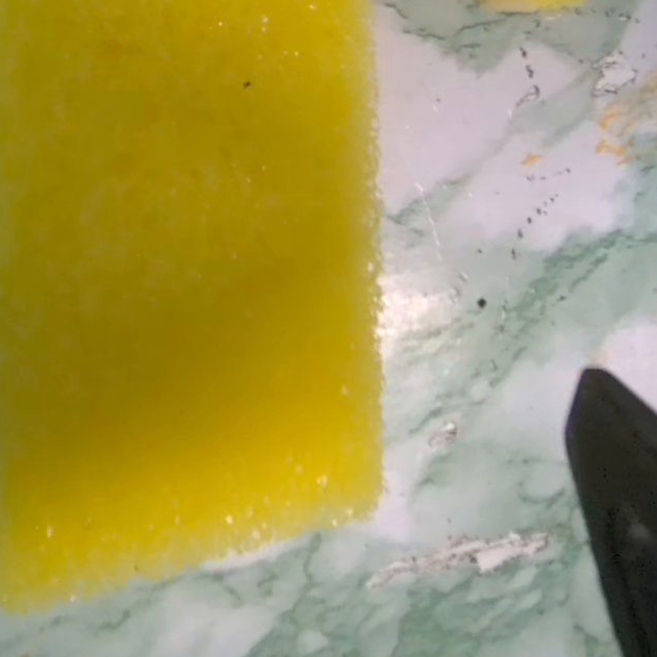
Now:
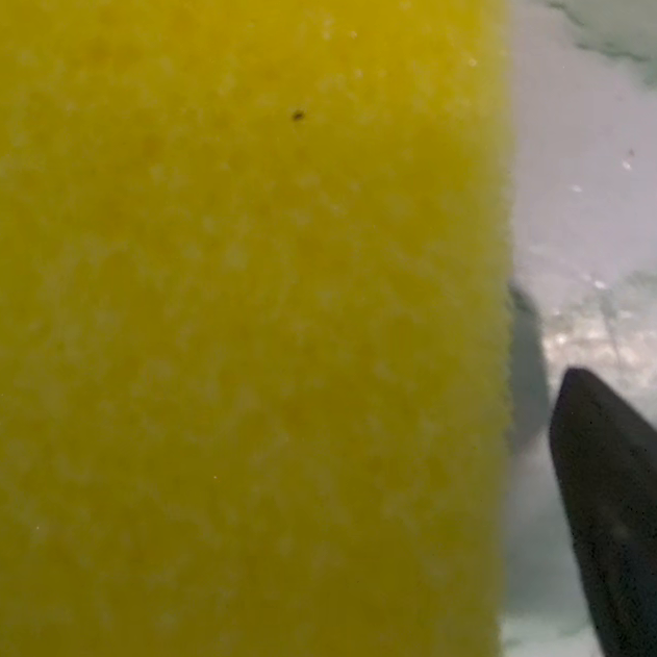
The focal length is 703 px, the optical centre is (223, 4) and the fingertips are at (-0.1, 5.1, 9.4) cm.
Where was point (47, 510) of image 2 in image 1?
[86, 379]
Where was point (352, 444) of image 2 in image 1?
[288, 299]
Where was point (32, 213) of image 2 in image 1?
[70, 165]
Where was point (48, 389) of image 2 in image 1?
[84, 291]
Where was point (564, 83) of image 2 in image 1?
[397, 56]
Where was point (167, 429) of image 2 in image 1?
[167, 306]
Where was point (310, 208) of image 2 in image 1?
[258, 144]
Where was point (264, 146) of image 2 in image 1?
[226, 105]
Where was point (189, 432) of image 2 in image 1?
[182, 306]
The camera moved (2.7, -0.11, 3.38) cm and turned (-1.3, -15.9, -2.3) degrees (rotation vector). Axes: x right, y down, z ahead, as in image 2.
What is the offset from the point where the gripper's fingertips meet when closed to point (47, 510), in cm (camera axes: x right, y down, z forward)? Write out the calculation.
Match in image 1: (86, 379)
Lens distortion: small
With the camera's turn undone = (86, 379) rotated by (1.3, 15.9, 2.3) degrees = (269, 351)
Disparity in x = 269 - 47 = 222 px
Pixels from centre = 269 - 223 = 46 px
Depth = (focal length * move right - pixels from centre * move ahead) / disparity = (703 * 2.7 - 46 * 3.38) / 222 = (1898.1 - 155.48) / 222 = 1742.62 / 222 = 7.8 cm
Right of the camera ~ -2.0 cm
Down from the camera ~ 5.3 cm
From the fingertips = (right, down, depth) - fingertips = (-2.0, 5.3, 7.8) - (-0.1, 5.1, 9.4) = (-1.9, 0.2, -1.6) cm
Between the fingers? yes
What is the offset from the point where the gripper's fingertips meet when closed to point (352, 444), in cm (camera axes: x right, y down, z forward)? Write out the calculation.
Match in image 1: (288, 299)
Lens distortion: small
With the camera's turn undone = (288, 299) rotated by (1.3, 15.9, 2.3) degrees = (481, 305)
Disparity in y = 305 - 444 = -139 px
Pixels from centre = 305 - 4 = 301 px
Depth = (focal length * move down - pixels from centre * move ahead) / disparity = (703 * (-0.11) - 301 * 3.38) / (-139) = (-77.33 - 1017.38) / (-139) = -1094.71 / (-139) = 7.9 cm
Right of the camera ~ 1.4 cm
Down from the camera ~ 4.6 cm
From the fingertips = (right, down, depth) - fingertips = (1.4, 4.6, 7.9) - (-0.1, 5.1, 9.4) = (1.5, -0.5, -1.5) cm
Between the fingers? maybe
